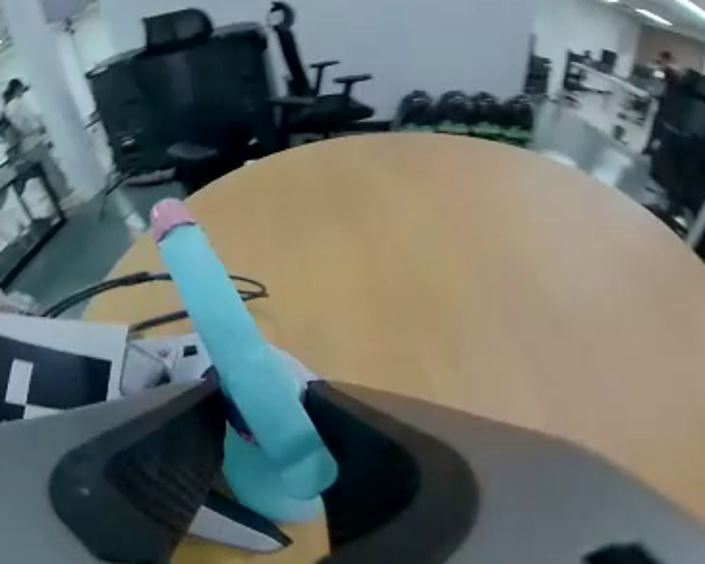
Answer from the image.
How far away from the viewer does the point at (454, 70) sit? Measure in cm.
212 centimeters

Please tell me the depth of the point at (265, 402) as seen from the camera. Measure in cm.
9 centimeters

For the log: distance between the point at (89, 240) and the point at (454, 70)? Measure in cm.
294 centimeters

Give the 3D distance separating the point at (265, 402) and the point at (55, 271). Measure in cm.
163 centimeters

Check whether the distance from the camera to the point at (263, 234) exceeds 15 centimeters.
yes

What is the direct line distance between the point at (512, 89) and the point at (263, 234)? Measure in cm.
310 centimeters

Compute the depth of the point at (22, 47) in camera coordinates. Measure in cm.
63 centimeters

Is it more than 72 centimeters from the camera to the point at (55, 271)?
yes

